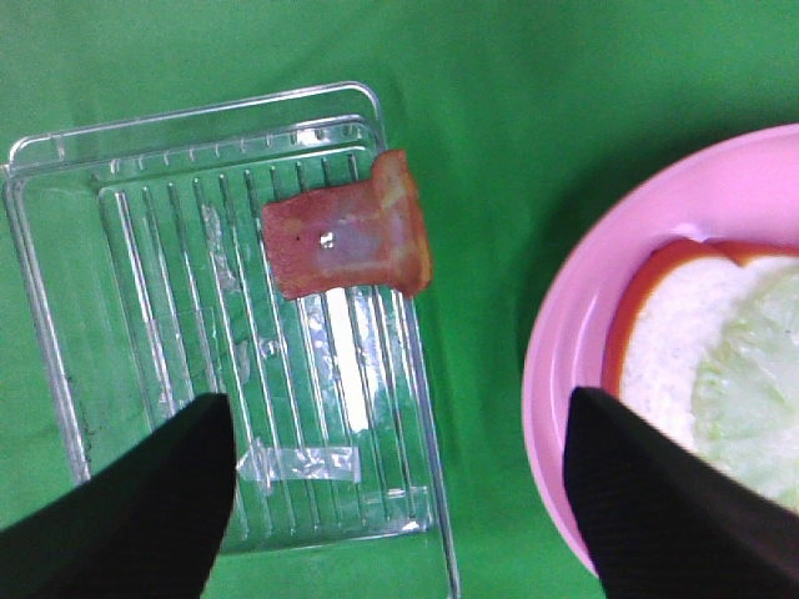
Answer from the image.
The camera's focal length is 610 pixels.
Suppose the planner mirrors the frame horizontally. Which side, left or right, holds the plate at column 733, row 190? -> Left
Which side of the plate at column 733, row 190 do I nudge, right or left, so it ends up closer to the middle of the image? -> Right
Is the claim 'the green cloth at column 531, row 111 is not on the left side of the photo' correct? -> Yes
